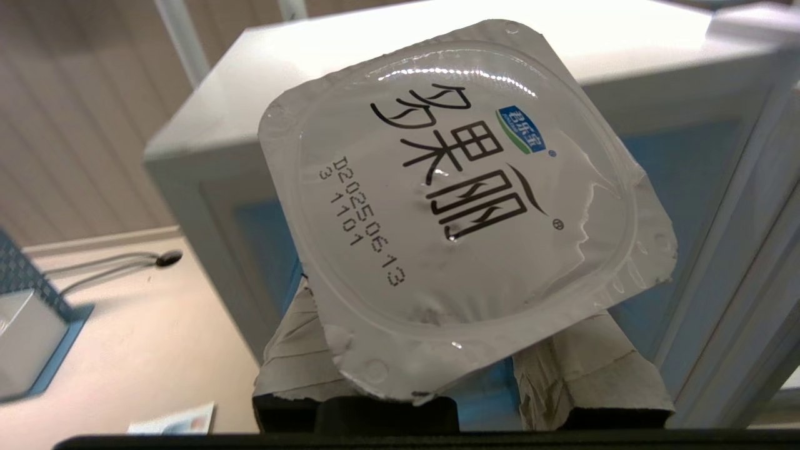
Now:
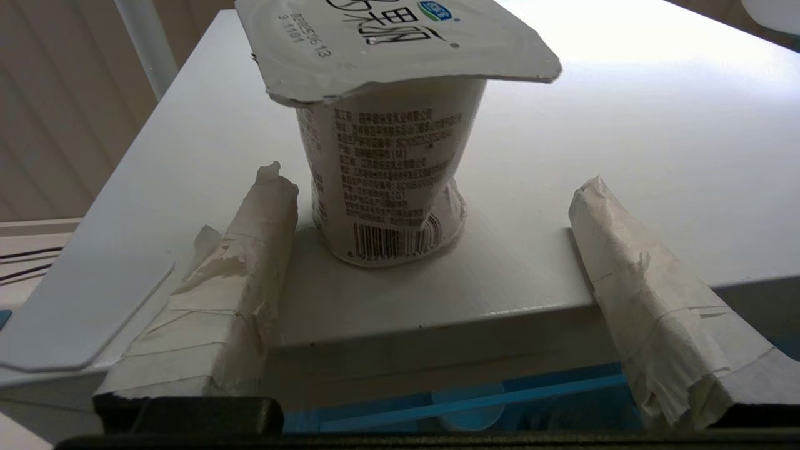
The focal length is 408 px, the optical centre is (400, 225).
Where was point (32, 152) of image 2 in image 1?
[109, 178]
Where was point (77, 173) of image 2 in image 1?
[142, 194]
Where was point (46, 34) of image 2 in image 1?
[123, 83]
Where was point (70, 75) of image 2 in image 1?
[139, 112]
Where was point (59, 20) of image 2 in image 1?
[133, 70]
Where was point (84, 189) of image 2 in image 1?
[147, 208]
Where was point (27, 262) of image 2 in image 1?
[105, 270]
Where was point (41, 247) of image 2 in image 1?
[114, 259]
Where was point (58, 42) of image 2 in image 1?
[131, 87]
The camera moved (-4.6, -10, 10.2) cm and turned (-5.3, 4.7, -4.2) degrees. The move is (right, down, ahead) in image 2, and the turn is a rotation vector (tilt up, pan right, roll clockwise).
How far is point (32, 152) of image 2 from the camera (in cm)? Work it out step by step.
Same point in image 1: (109, 178)
Lens distortion: small
Without the rotation = (109, 178) rotated by (5.3, -4.7, 4.2) degrees = (55, 110)
Shift in y = 110 - 152 = -42 px
Pixels from centre = 110 - 225 = -115 px
Depth = (focal length · move down - pixels from centre · move ahead) / shift = (408 · (-10) - (-115) · 10.2) / (-42) = (-4080 - (-1173)) / (-42) = -2907 / (-42) = 69.2 cm
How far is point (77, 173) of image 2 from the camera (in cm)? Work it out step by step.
Same point in image 1: (142, 194)
Lens distortion: small
Without the rotation = (142, 194) rotated by (5.3, -4.7, 4.2) degrees = (93, 131)
Shift in y = 131 - 173 = -42 px
Pixels from centre = 131 - 225 = -94 px
Depth = (focal length · move down - pixels from centre · move ahead) / shift = (408 · (-10) - (-94) · 10.2) / (-42) = (-4080 - (-958.8)) / (-42) = -3121.2 / (-42) = 74.3 cm
